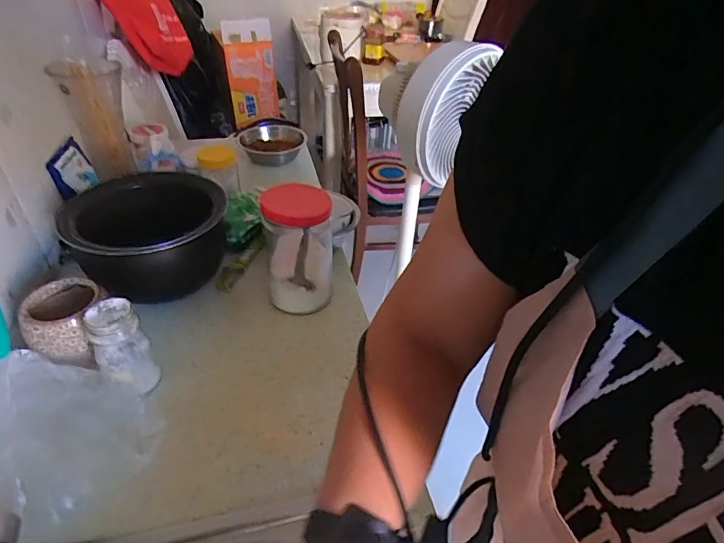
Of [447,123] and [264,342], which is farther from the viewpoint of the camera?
[447,123]

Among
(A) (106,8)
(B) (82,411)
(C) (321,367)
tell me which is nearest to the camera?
(B) (82,411)

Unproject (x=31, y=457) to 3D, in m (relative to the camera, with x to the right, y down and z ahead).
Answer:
(-0.323, 0.182, 0.442)

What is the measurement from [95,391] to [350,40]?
5.041ft

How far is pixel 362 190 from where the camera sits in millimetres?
1561

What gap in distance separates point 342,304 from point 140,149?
585mm

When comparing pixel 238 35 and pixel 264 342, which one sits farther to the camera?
pixel 238 35

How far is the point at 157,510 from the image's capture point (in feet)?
1.487

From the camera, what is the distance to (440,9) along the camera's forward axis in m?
2.223

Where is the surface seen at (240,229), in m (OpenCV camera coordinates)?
(-0.212, -0.074, 0.788)

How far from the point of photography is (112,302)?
0.518m

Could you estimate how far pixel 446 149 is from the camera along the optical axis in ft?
2.811

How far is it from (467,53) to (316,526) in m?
0.760

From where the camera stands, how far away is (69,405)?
504 millimetres

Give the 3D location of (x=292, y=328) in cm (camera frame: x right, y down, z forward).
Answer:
(-10.2, 8.4, 67.1)

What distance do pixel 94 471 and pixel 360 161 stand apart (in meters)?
1.224

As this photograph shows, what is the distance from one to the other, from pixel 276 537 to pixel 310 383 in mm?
189

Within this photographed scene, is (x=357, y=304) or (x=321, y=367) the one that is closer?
(x=321, y=367)

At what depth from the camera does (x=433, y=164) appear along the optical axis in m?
0.871

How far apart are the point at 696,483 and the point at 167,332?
0.610 metres

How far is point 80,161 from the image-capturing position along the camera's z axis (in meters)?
0.819

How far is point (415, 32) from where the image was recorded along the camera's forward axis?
208.0 centimetres

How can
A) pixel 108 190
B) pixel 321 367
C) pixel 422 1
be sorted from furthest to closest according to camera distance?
pixel 422 1, pixel 108 190, pixel 321 367
